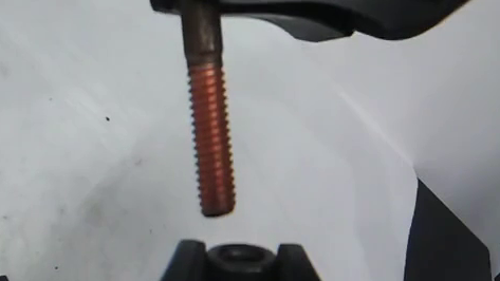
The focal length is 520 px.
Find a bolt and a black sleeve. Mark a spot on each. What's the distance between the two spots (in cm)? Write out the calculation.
Bolt: pixel (214, 139), depth ~ 10.4 cm
Black sleeve: pixel (242, 260), depth ~ 10.7 cm
Gap in the image plane ~ 2.6 cm
Depth gap = 10.7 - 10.4 = 0.3 cm
Total distance = sqrt(gap in the image plane**2 + depth gap**2) = sqrt(2.6**2 + 0.3**2) = 2.6 cm
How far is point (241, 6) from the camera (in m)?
0.109
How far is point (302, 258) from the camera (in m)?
0.109
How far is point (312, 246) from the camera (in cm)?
41.5
